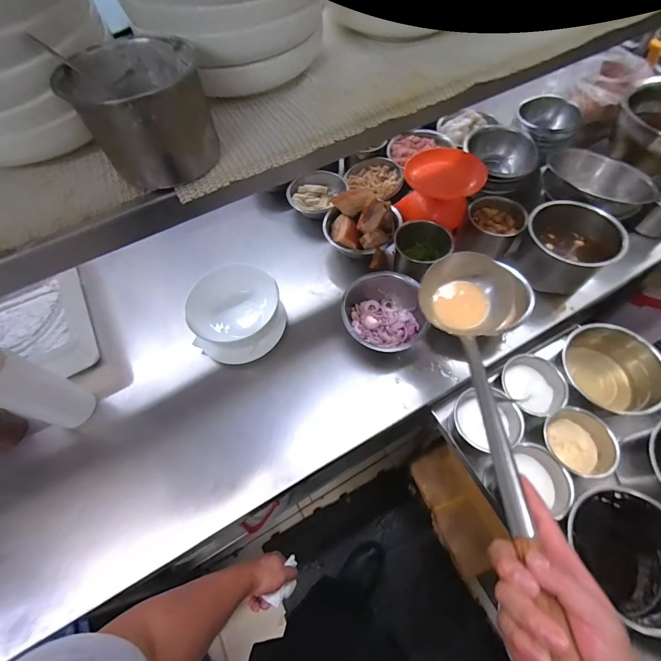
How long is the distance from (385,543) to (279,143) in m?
1.334

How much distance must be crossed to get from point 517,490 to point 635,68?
1.233 metres

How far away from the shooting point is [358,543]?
1243 mm

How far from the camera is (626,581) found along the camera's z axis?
0.595 m

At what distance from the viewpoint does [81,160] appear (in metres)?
0.373

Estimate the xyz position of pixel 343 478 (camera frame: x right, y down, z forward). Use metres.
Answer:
(0.052, 0.583, 1.332)

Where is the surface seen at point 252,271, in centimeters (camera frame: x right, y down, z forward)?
(-16.3, -12.4, 70.8)

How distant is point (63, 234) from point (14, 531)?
1.824 ft

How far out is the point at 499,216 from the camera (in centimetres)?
79.0

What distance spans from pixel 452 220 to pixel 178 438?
754mm

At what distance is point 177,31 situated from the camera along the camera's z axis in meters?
0.353

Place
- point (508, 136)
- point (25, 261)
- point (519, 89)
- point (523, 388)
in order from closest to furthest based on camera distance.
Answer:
1. point (25, 261)
2. point (523, 388)
3. point (508, 136)
4. point (519, 89)

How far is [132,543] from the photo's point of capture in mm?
617

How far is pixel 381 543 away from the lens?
1235 mm

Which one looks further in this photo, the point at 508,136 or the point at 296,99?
the point at 508,136

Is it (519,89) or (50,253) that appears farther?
(519,89)

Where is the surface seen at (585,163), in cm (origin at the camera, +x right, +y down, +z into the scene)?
(60.8, -39.8, 80.7)

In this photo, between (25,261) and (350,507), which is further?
(350,507)

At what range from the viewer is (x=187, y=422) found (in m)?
0.690

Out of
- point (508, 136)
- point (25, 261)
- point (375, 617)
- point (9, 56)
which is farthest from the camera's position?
point (375, 617)

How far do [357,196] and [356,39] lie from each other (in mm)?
288

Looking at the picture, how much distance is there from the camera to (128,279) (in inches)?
30.59

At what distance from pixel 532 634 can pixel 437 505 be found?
73.6 centimetres
